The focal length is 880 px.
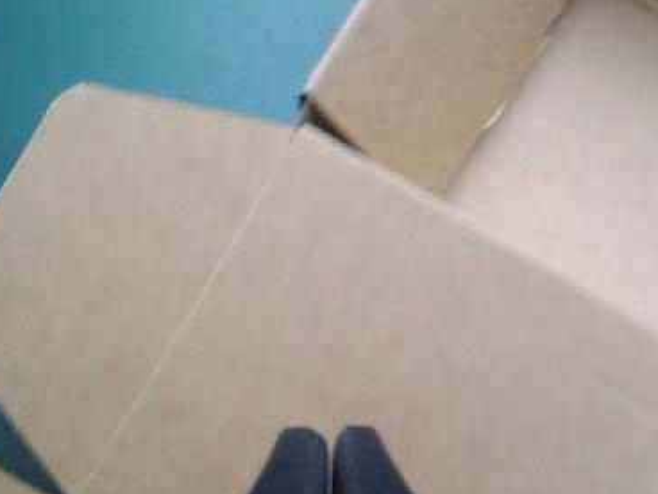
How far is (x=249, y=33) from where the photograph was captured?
1.544 ft

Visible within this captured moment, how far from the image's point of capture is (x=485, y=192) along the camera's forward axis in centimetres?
43.5

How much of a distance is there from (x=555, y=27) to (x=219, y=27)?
177 mm

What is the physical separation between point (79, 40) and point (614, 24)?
28.0 centimetres

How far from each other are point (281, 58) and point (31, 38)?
0.436ft

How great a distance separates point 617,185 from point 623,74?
0.063m

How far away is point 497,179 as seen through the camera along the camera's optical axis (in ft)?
1.434

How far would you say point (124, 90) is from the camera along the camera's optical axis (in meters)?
0.459

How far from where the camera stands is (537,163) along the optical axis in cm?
44.0

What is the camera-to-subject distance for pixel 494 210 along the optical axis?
432 millimetres

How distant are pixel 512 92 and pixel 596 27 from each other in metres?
0.061

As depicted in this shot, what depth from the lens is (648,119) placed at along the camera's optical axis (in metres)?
0.451

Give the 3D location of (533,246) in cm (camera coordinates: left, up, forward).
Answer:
(-9.8, 0.0, 42.5)

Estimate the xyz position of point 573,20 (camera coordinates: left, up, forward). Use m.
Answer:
(-0.127, 0.118, 0.467)

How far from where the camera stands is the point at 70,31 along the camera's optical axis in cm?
47.1

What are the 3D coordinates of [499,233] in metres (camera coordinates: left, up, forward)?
(-0.082, 0.006, 0.426)

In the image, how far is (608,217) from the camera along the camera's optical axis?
1.413 ft

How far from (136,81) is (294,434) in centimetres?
37.6
